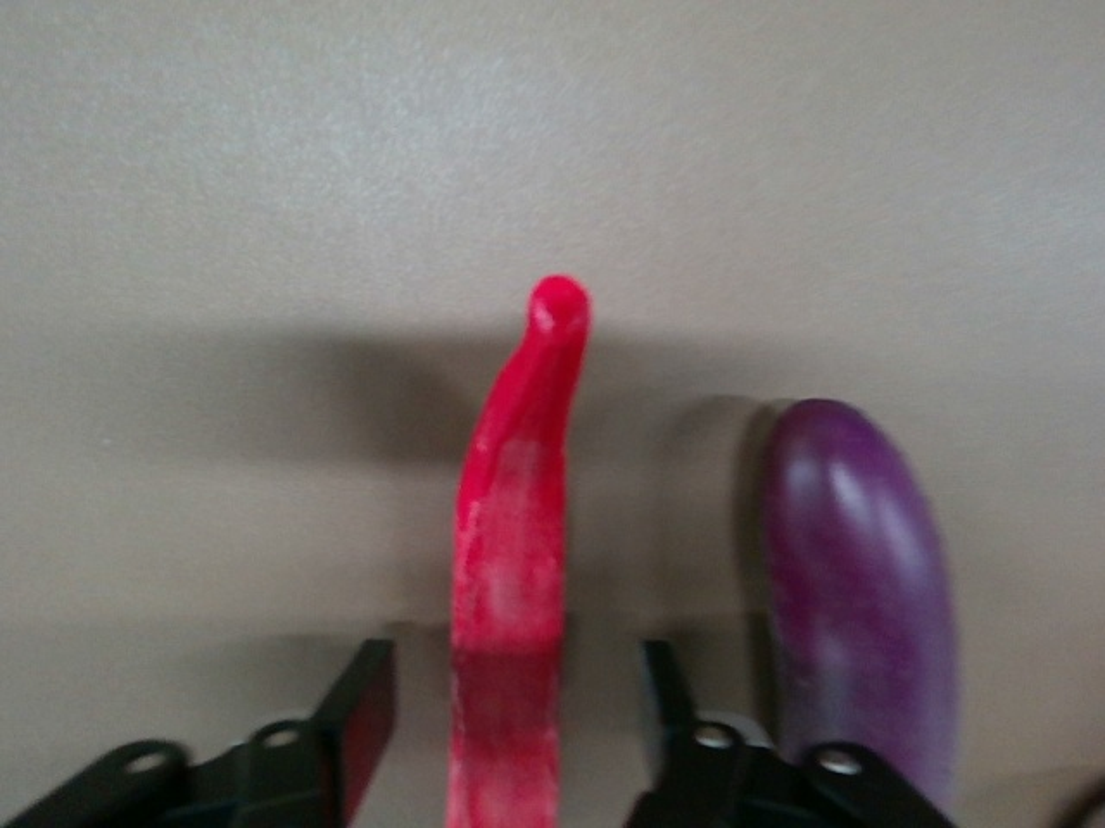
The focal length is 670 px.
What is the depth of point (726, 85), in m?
0.142
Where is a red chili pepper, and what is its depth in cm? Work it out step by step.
Location: (513, 552)
Edges: (454, 548), (566, 555)
Span in pixels = sqrt((566 - 454)**2 + (555 - 548)**2) = 112 px
True span ~ 2.3 cm
Distance = focal length * true span / span in pixels = 670 * 2.3 / 112 = 13.8 cm
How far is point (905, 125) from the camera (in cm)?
14.9
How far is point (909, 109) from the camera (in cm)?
14.8
